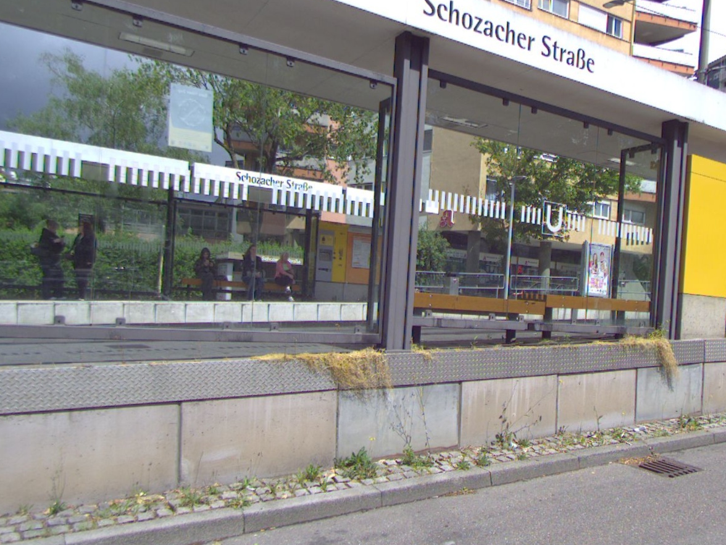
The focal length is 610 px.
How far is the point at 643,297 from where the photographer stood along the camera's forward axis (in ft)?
22.2

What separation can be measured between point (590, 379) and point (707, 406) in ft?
6.80

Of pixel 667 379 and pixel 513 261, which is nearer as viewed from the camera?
pixel 667 379

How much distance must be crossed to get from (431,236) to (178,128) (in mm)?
25619

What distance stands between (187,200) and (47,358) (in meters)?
52.4

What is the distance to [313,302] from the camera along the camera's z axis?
562 inches

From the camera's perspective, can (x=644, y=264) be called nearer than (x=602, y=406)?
No

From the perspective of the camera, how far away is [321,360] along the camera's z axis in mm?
4681

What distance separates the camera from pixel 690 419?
20.8 feet

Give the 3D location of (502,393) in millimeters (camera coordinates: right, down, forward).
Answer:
(1295, 1078, 5528)

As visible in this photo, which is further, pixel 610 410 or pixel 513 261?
pixel 513 261

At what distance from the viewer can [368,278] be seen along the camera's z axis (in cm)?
578

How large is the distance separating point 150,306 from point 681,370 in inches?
388

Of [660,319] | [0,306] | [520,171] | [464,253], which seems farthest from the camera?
[464,253]

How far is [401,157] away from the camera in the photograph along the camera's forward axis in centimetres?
515

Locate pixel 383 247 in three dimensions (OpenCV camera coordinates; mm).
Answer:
(180, -200, 5057)

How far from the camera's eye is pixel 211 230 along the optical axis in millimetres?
54927

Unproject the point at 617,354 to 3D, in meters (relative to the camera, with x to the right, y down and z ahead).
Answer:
(2.71, 0.84, 6.31)

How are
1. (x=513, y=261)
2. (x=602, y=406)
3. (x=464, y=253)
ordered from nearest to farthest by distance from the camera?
(x=602, y=406), (x=464, y=253), (x=513, y=261)

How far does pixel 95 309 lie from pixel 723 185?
35.7ft

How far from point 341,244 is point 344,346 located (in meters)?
11.7

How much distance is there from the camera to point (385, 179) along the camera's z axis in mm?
5042

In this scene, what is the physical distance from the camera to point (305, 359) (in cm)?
463
